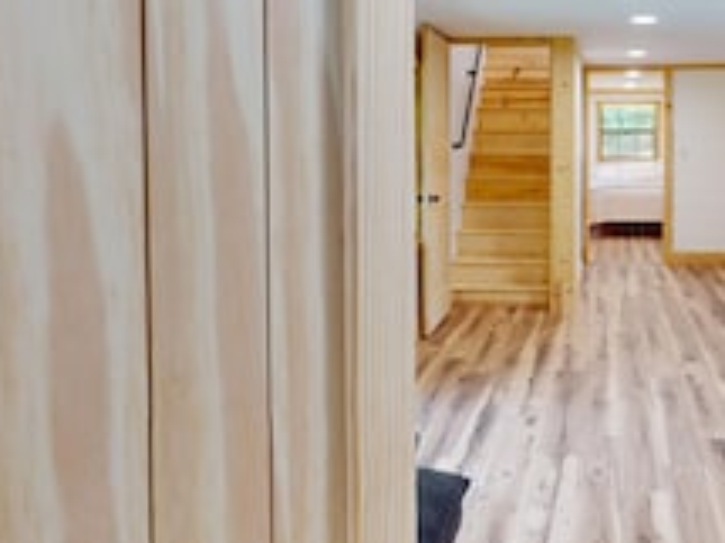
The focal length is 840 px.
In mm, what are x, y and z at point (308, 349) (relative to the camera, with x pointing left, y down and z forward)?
(32, 53, 642)

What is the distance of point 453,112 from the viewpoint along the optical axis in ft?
21.5

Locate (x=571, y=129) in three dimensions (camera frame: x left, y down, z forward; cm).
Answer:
(-160, -107, 609)

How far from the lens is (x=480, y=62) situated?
7.46 meters

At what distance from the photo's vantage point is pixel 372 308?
0.71 m

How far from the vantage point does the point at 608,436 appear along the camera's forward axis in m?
3.71

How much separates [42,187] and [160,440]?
0.16 meters

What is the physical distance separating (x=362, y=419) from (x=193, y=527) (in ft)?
0.66

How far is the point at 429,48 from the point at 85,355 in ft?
16.9

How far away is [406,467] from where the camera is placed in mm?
815

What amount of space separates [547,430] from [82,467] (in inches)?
142

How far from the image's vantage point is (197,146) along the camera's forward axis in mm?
509

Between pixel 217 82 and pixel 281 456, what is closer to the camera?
pixel 217 82

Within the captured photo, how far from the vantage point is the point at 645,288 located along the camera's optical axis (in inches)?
270

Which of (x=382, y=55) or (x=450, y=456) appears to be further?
(x=450, y=456)

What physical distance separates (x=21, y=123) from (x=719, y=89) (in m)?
8.39

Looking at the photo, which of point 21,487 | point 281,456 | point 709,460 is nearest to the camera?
point 21,487

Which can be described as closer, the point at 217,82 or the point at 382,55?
the point at 217,82

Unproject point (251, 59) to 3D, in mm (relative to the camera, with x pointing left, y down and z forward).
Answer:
(66, -138, 546)

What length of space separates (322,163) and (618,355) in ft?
15.2

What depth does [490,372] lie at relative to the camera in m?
4.76

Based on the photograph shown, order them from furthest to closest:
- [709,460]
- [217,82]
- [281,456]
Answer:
1. [709,460]
2. [281,456]
3. [217,82]

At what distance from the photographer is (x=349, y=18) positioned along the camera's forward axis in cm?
65
